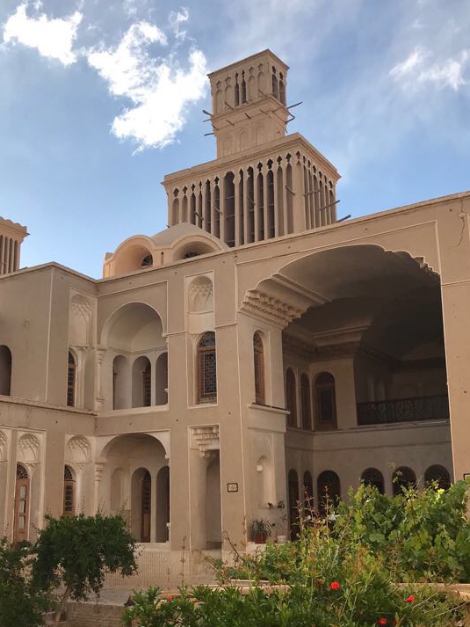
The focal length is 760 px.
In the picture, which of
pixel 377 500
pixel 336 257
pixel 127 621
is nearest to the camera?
pixel 127 621

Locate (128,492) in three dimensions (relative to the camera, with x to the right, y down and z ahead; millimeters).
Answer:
(-3464, 5838, 24284)

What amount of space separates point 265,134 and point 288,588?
38.9m

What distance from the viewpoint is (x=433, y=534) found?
22.2 feet

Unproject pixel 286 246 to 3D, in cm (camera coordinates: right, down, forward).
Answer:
(143, -183, 2099)

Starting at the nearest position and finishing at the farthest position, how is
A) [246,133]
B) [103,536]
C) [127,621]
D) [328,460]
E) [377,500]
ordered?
[127,621] < [377,500] < [103,536] < [328,460] < [246,133]

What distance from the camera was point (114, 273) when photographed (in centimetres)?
2850

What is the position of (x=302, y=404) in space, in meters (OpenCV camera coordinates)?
(2.47, 3.31, 27.50)

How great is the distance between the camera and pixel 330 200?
4523 centimetres

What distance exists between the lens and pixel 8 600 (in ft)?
39.8

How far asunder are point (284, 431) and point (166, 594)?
16.5 metres

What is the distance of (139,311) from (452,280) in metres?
10.6

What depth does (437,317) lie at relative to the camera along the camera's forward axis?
27.9 meters

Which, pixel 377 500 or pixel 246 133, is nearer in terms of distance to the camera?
pixel 377 500

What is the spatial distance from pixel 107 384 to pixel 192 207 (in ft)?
71.3

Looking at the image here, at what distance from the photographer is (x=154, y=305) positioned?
913 inches

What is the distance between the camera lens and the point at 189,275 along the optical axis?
22.4 m

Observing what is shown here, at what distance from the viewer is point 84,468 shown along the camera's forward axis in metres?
22.6

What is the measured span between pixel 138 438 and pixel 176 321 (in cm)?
450

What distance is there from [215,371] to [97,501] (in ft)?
18.1

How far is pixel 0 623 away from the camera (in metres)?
11.8

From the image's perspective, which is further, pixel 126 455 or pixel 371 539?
pixel 126 455

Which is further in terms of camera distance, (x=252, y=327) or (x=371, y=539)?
(x=252, y=327)
